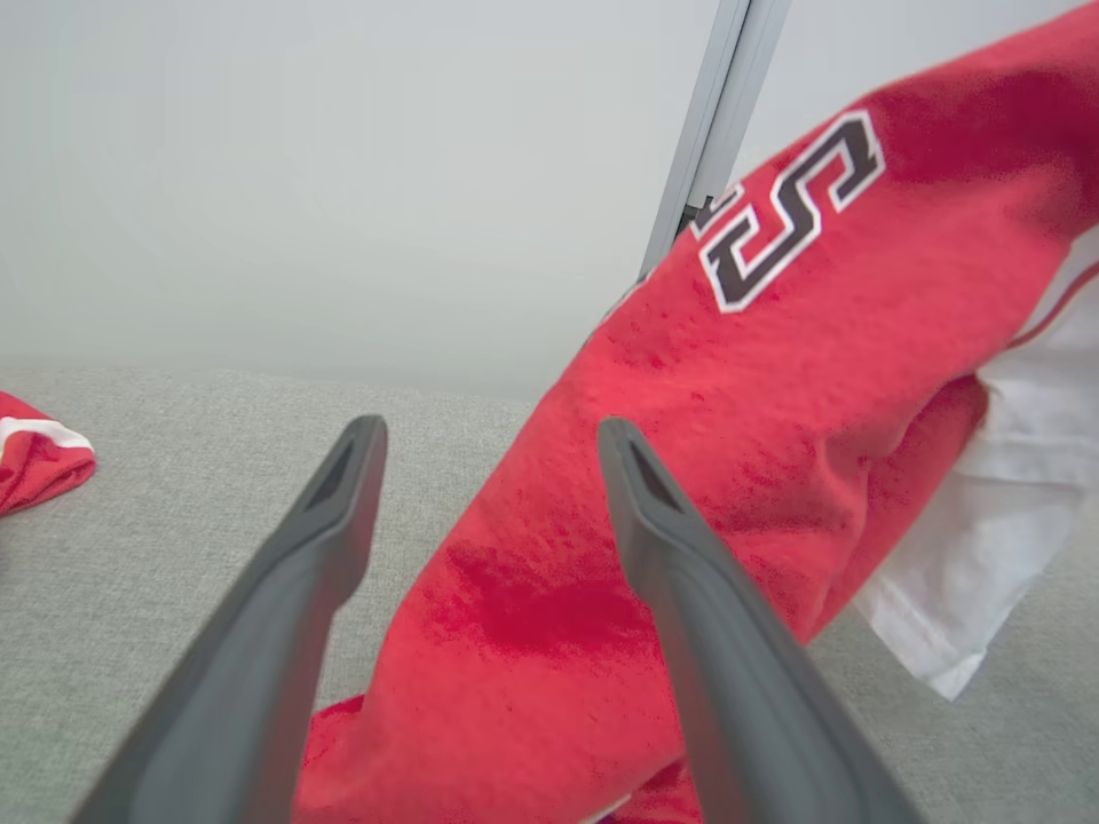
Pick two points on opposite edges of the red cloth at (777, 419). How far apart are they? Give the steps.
True size ≈ 12.0 cm
Opposite edges: (631, 295), (906, 528)
Size in pixels = sqrt((906 - 631)^2 + (528 - 295)^2) = 360 px
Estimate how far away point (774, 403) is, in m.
0.154
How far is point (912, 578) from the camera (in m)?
0.217
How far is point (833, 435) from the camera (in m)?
0.145
